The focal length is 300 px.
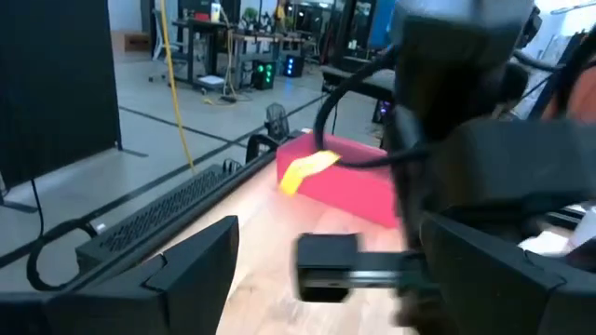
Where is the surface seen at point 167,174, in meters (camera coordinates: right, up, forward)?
(-1.002, -0.029, 2.256)

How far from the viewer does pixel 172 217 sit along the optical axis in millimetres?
407

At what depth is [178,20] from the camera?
4.432 meters

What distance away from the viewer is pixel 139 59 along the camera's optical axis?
217.28 inches

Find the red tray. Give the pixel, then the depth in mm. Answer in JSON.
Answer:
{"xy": [349, 182], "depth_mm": 509}

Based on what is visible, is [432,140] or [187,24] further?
[187,24]

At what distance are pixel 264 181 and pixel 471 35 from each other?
0.475m

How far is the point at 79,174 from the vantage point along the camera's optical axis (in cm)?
205.0

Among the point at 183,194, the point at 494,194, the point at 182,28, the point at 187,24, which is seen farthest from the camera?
the point at 182,28

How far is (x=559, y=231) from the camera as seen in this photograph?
1.991 feet

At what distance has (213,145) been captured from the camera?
113.91 inches

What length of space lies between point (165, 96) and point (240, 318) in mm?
4297

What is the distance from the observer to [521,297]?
2.51 inches

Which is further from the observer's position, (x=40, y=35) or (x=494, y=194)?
(x=40, y=35)

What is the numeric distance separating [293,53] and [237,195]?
595.2 centimetres

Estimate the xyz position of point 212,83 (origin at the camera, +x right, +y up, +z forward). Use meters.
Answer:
(-1.308, 1.300, 4.476)

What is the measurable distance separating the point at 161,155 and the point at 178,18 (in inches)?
123.10

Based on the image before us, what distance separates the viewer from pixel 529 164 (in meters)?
0.116
